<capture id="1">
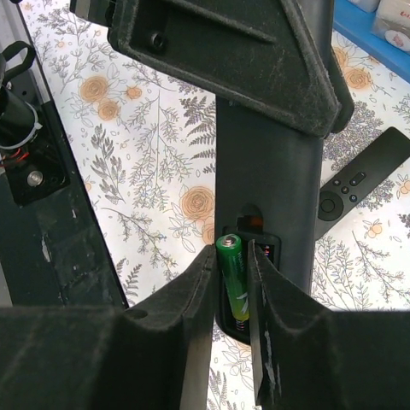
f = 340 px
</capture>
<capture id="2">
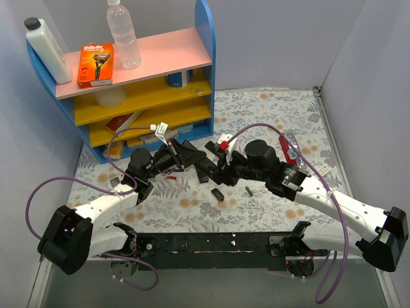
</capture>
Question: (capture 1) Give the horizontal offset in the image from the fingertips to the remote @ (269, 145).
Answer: Estimate: 0.015m right.

